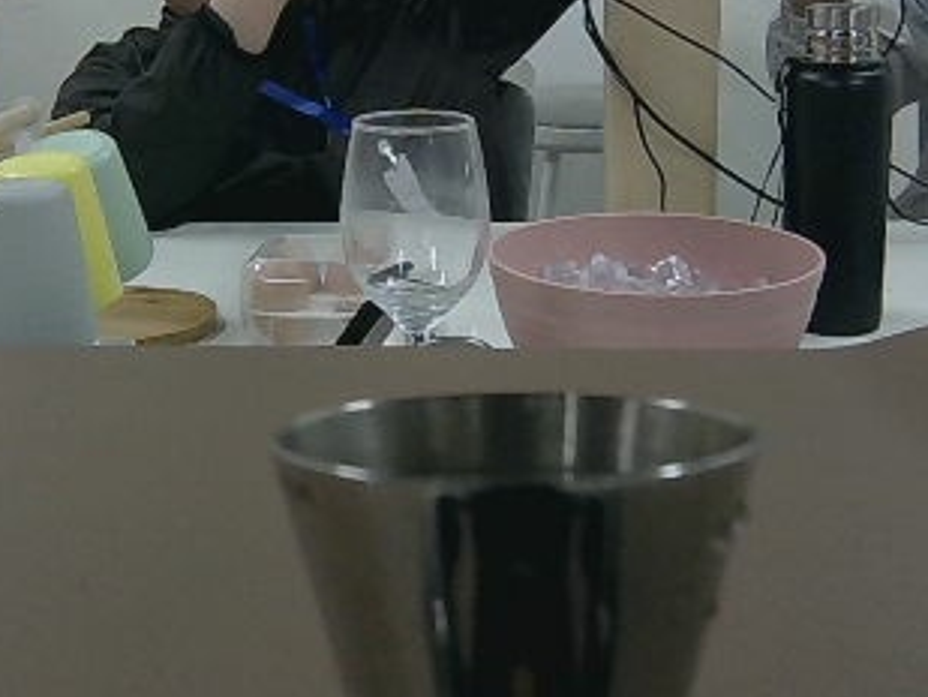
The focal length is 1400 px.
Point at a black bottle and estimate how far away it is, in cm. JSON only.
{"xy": [836, 118], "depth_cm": 93.8}
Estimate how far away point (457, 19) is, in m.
1.450
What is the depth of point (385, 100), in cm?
147.5
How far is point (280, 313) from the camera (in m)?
0.948
